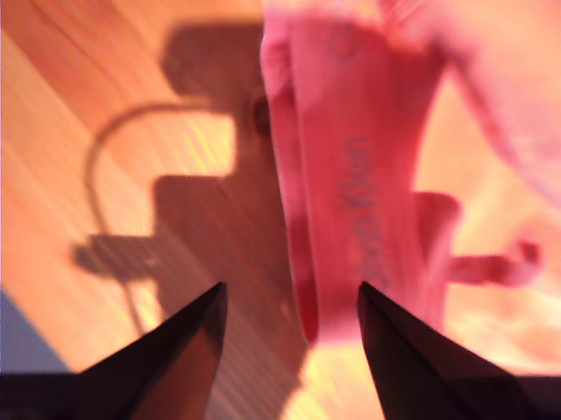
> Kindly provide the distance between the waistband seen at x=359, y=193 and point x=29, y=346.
The real-world distance between the waistband seen at x=359, y=193 and point x=29, y=346 is approximately 0.174 meters.
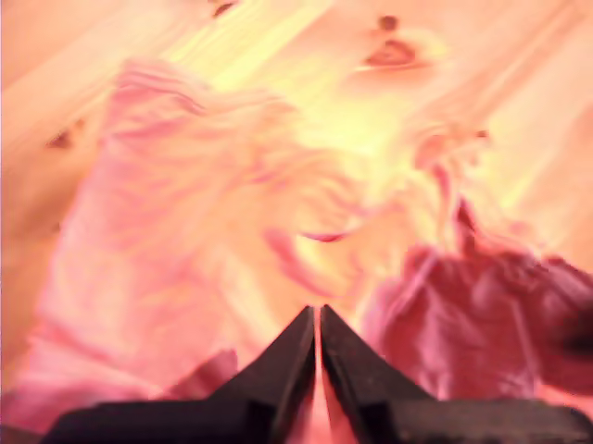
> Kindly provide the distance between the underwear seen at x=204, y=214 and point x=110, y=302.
The real-world distance between the underwear seen at x=204, y=214 and point x=110, y=302 is approximately 0.074 meters.
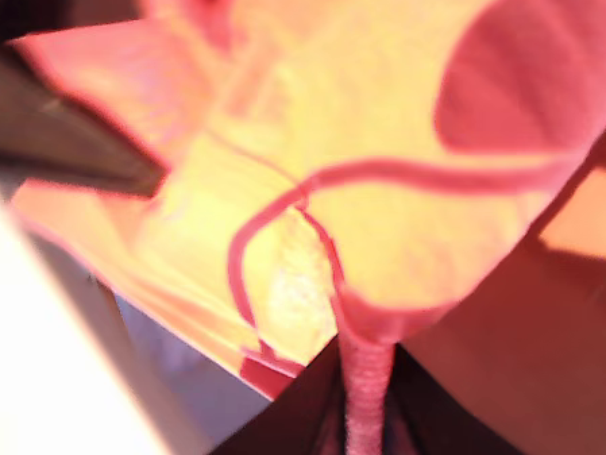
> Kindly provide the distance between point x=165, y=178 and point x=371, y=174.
The real-world distance between point x=165, y=178 and point x=371, y=174 is approximately 0.059 meters.
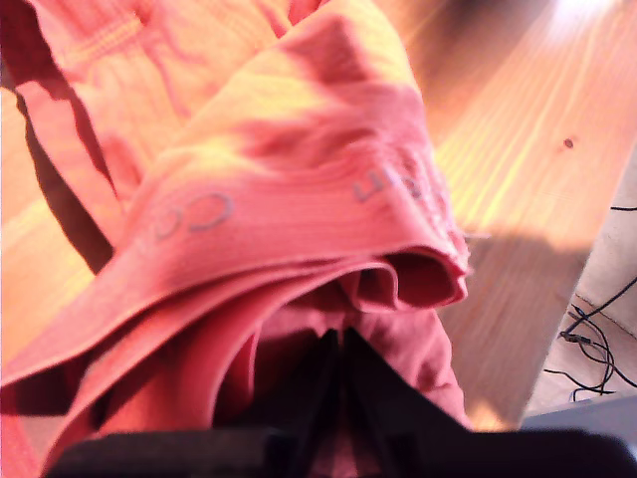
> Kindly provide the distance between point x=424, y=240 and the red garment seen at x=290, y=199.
The real-world distance between point x=424, y=240 and the red garment seen at x=290, y=199 is approximately 0.032 meters.
